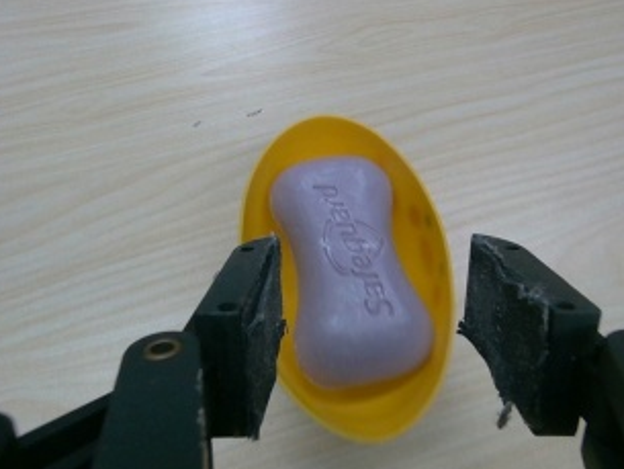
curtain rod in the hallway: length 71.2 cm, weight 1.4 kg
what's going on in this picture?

a black two-fingered gripper is reaching around a yellow dish with a bar of soap in it, on a light wood-grain surface.

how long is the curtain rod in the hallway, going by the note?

the note says the curtain rod is 71.2 cm long.

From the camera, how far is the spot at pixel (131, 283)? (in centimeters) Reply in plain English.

It's 21.8 centimeters away.

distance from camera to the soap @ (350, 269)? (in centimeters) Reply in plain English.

Close to 16.0 centimeters.

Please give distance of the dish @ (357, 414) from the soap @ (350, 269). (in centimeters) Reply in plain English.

I get 5.1 centimeters.

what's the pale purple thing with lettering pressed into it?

it's a bar of safeguard soap.

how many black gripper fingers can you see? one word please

two

